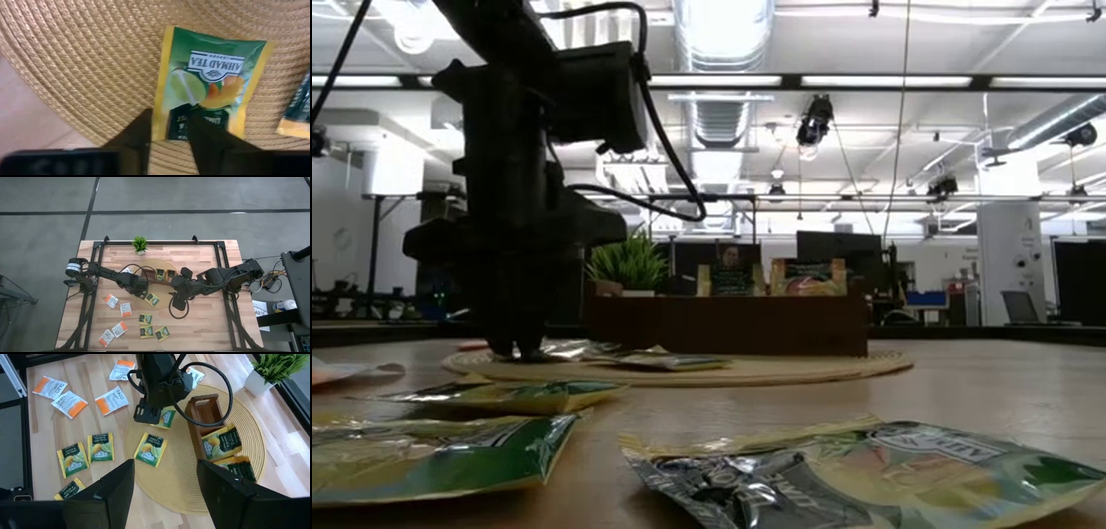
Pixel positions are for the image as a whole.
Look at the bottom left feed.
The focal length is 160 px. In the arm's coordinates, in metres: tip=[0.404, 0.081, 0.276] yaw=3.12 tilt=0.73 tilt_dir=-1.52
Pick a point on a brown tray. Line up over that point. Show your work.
Brown tray: pixel (208, 412)
Where the gripper would land: (165, 490)
Gap right in the image: about 0.115 m
Gap up in the image: about 0.192 m
Image right, in the arm's axes = (cos(yaw), sin(yaw)) = (cos(3.12), sin(3.12)) = (-1.000, 0.022)
Image up, in the arm's axes = (-sin(yaw), cos(yaw)) = (-0.022, -1.000)
Move = gap right * image right + gap up * image up = 0.115 * (-1.000, 0.022) + 0.192 * (-0.022, -1.000) = (-0.119, -0.189) m
New position = tip + move = (0.404, 0.081) + (-0.119, -0.189) = (0.285, -0.108) m
Distance to move = sqrt((-0.119)^2 + (-0.189)^2) = 0.223 m
Lined up before the move (within 0.02 m)? 0.223 >= 0.02, so no
